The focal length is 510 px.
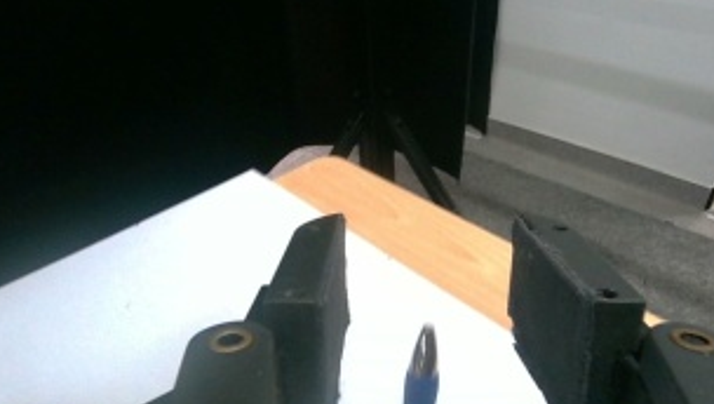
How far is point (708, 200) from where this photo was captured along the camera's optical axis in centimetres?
139.9

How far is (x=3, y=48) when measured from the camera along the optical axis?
0.812 m

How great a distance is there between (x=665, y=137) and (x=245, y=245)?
1.413m

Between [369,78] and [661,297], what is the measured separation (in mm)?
940

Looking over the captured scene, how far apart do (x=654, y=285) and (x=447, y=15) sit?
845 millimetres

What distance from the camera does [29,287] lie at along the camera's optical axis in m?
0.408

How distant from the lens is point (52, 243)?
96.4cm

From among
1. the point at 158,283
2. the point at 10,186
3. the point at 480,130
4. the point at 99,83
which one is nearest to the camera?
the point at 158,283

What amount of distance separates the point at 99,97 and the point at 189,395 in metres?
1.019

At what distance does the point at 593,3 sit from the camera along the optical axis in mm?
1433

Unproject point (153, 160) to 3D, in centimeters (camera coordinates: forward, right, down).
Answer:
(108.1, -41.7, -8.3)

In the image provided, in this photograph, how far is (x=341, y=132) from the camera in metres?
1.539

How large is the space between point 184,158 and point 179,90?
0.147 metres

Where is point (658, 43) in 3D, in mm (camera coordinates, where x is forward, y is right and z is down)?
(1345, 812, -426)

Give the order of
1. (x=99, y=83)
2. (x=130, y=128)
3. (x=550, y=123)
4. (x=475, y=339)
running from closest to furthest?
(x=475, y=339)
(x=99, y=83)
(x=130, y=128)
(x=550, y=123)

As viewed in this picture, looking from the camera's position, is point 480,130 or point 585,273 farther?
point 480,130

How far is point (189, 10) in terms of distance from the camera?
41.18 inches

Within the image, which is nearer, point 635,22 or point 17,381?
point 17,381

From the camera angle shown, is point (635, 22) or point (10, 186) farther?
point (635, 22)

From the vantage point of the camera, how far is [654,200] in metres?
1.487

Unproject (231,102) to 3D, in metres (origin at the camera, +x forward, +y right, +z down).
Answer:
(1.198, -0.285, -0.227)

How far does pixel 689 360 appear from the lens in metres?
0.059

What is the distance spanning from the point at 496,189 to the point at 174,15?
3.479ft
